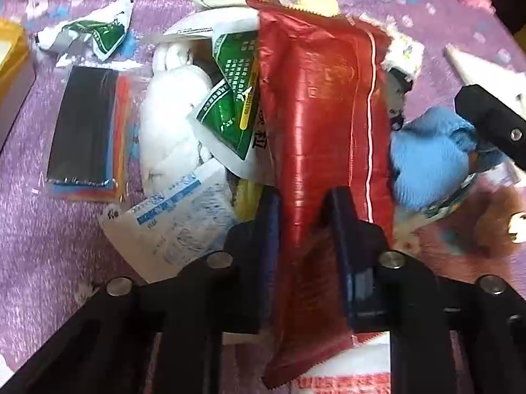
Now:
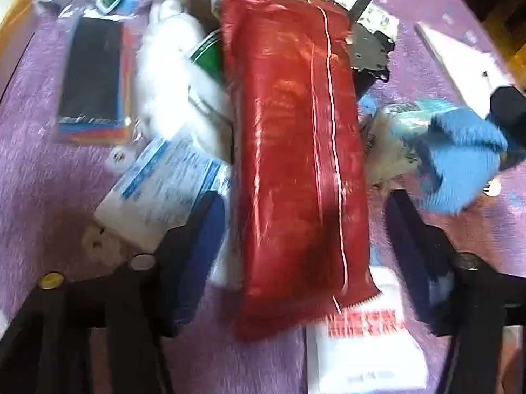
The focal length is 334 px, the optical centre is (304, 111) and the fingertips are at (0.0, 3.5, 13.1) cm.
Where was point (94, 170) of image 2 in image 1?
[88, 227]
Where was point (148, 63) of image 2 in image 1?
[153, 113]
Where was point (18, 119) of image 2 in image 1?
[17, 172]
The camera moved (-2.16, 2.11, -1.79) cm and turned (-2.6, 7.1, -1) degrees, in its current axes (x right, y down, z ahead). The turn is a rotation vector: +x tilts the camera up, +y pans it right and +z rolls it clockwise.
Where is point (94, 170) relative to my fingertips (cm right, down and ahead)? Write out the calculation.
Same point in image 1: (88, 227)
Lens distortion: too large to triangulate
Depth by eye ≈ 14.1 cm
Right of the camera ≈ -10.5 cm
Down from the camera ≈ 3.0 cm
Offset = (right, down, depth) − fingertips = (-10.5, 3.0, 14.1) − (0.0, 3.5, 13.1) = (-10.5, -0.5, 1.0) cm
Would closing now pinch that exact spot? no
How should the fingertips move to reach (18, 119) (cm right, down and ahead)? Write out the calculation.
Same point in image 1: (17, 172)
Lens distortion: too large to triangulate
Depth by eye ≈ 13.1 cm
Right of the camera ≈ -15.5 cm
Down from the camera ≈ 0.5 cm
Offset = (right, down, depth) − fingertips = (-15.5, 0.5, 13.1) − (0.0, 3.5, 13.1) = (-15.5, -3.0, 0.0) cm
Would closing now pinch that exact spot? no
